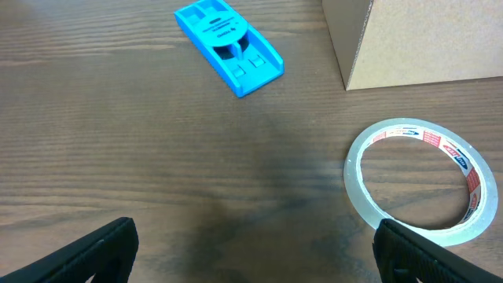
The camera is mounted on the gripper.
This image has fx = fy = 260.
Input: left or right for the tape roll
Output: right
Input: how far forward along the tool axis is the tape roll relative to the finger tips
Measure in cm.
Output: roughly 10.6 cm
